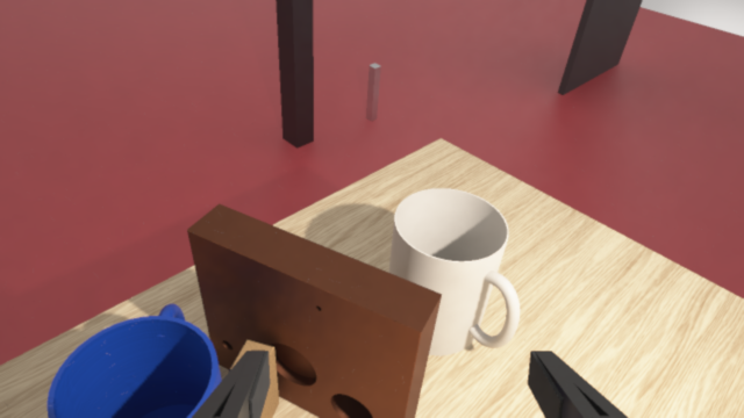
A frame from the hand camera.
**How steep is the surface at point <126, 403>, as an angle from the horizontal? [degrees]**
90°

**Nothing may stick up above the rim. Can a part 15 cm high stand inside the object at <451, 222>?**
No

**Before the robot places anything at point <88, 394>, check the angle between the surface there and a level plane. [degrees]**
90°

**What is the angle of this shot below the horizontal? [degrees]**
39°

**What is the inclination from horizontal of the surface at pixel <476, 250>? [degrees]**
89°

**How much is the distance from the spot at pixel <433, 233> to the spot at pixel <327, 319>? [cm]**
18 cm

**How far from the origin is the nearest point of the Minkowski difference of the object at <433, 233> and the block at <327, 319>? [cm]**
6 cm

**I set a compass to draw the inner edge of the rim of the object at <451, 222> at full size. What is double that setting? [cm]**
9 cm

